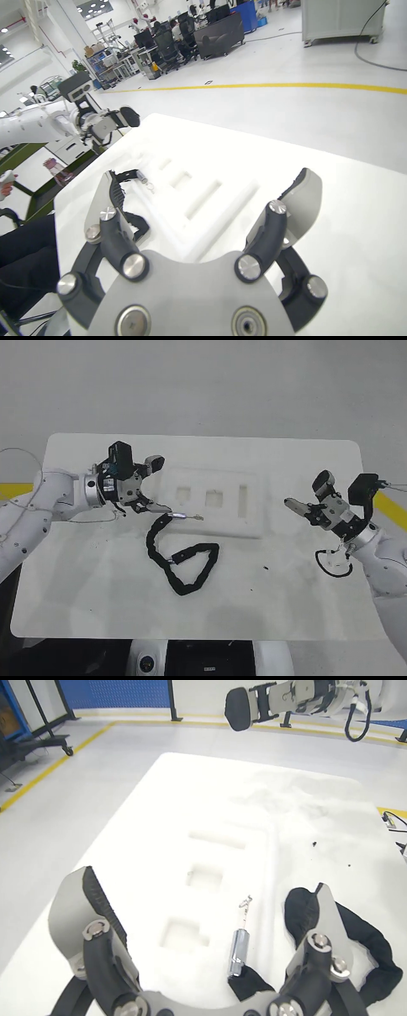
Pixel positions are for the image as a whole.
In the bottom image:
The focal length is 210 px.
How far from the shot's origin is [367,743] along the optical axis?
243.6 centimetres

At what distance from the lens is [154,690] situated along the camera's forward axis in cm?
276.9

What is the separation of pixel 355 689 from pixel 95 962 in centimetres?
43.8

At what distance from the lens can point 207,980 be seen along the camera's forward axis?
0.629ft

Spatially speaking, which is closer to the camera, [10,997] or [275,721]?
[10,997]

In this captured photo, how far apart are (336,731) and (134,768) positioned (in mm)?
2577

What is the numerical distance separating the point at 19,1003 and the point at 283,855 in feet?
1.398

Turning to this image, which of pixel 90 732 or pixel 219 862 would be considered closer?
pixel 219 862

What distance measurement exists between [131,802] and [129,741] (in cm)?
235.4

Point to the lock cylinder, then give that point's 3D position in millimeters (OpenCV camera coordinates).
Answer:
(240,952), at (39, 109, 203)

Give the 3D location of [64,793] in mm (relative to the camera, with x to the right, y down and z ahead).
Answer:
(-1108, -434, 1699)

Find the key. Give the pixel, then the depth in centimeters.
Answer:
[244, 913], 24.6 centimeters

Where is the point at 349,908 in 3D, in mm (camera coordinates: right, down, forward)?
(226, 92, 295)

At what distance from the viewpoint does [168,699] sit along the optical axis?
9.227 ft

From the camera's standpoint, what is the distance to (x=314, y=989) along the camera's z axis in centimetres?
6.1

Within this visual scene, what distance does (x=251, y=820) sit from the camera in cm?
44.7

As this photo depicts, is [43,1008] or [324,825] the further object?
[324,825]

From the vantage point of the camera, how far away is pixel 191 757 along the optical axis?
25.63 inches

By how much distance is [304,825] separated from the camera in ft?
1.451
